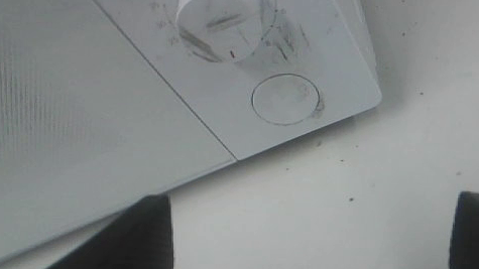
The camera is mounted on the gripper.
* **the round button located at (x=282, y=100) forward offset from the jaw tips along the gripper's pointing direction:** 14.8 cm
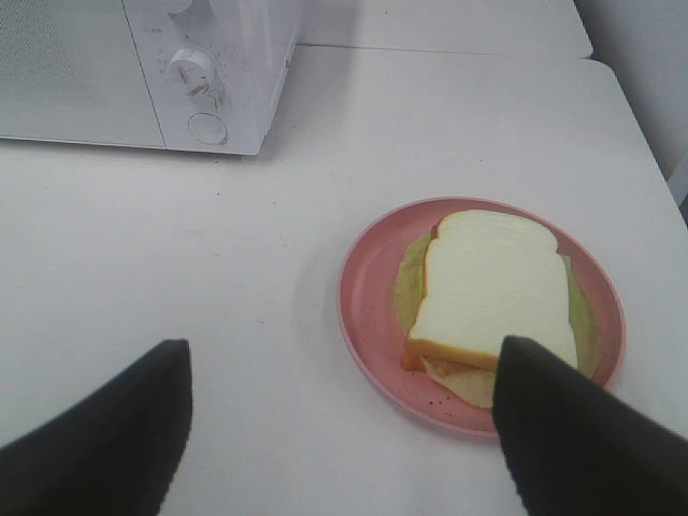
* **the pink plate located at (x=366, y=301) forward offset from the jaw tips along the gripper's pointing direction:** 27.9 cm
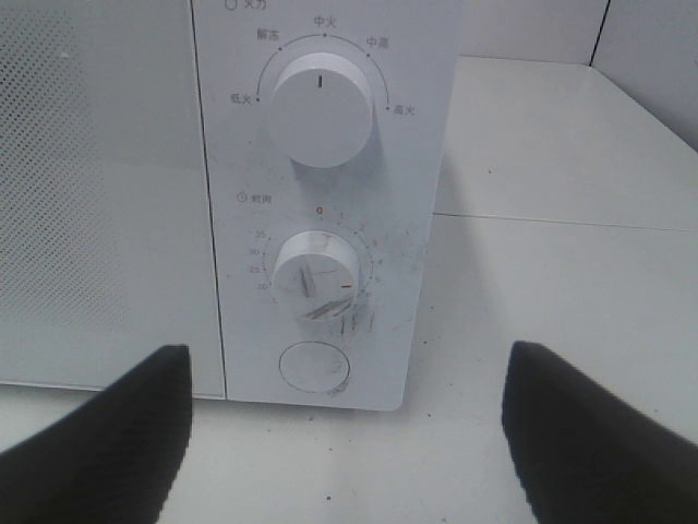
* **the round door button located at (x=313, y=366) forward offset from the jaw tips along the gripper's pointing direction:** 13.6 cm
